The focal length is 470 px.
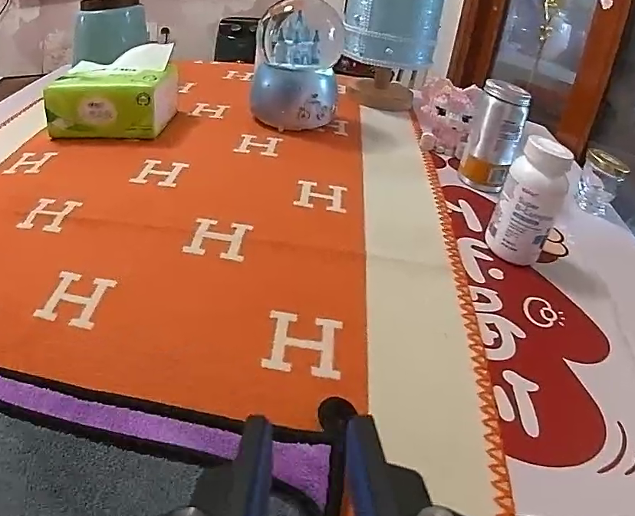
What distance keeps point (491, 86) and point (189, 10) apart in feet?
5.940

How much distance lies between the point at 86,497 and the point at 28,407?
0.209 feet

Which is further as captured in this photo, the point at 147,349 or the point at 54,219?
the point at 54,219

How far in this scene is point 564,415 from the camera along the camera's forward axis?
24.8cm

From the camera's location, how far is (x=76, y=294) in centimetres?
27.4

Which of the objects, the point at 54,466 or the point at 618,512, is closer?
the point at 54,466

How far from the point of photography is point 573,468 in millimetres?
218

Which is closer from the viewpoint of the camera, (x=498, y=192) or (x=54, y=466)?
(x=54, y=466)

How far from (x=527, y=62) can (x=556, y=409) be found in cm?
102.0

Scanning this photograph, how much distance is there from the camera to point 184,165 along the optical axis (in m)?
0.427

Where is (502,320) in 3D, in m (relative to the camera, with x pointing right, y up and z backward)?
(0.131, -0.042, -0.312)

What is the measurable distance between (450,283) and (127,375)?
0.749 ft

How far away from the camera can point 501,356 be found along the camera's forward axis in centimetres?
28.4

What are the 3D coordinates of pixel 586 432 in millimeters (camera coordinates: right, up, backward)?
(166, -102, -238)

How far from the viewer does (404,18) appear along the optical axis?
1.800 feet

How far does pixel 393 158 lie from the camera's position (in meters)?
0.500

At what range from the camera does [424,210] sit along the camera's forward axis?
415mm

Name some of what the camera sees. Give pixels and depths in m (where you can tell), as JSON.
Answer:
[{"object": "can", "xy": [495, 133], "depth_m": 0.444}, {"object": "pill bottle", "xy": [529, 202], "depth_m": 0.338}, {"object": "glass", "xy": [602, 182]}]
